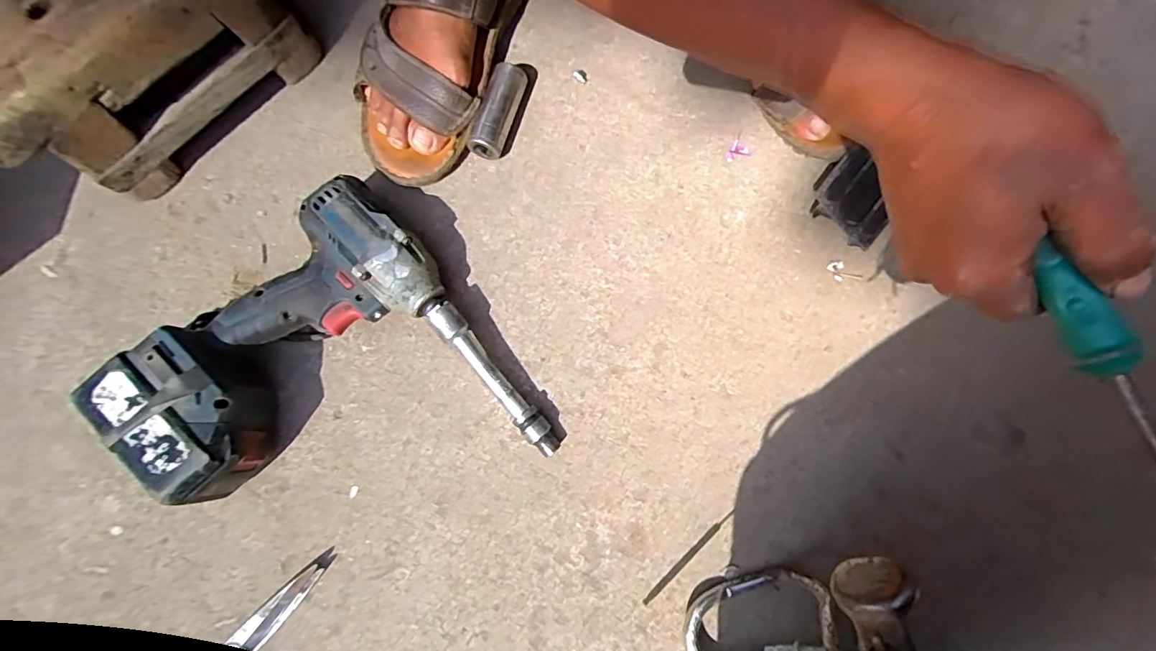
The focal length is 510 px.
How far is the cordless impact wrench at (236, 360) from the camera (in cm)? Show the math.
Edges: (154, 498), (437, 264)
True size parallel to the image plane ≈ 27.3 cm
Size in the image = √((437 - 154)² + (498 - 264)²) = 367 px
Depth = focal length × true size / size in the image = 510 × 27.3 / 367 = 37.9 cm
